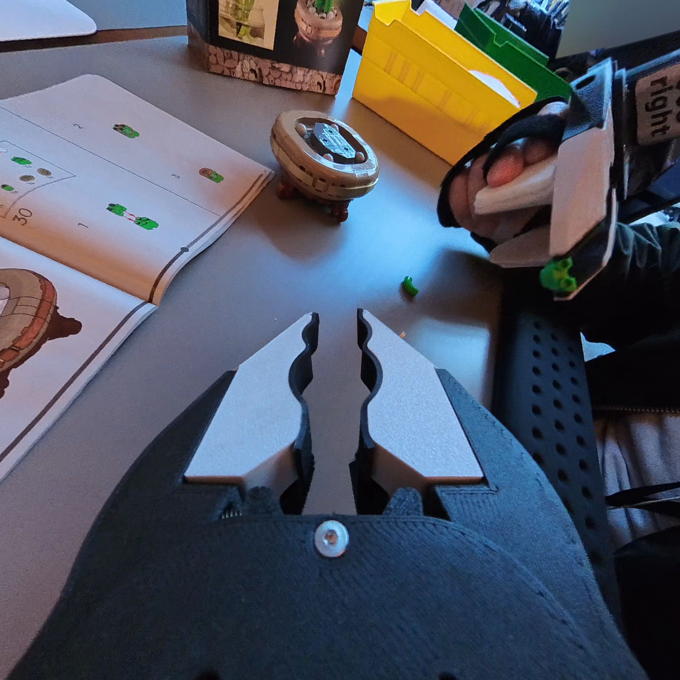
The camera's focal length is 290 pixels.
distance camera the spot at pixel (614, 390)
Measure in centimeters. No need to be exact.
32 cm.
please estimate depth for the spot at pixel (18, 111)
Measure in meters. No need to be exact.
0.21 m.
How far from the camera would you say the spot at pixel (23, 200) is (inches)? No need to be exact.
7 in.
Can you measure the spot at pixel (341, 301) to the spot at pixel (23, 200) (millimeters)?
206 mm.
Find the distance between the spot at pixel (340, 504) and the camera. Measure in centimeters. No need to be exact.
17 cm.
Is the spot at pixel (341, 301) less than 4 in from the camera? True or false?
False.
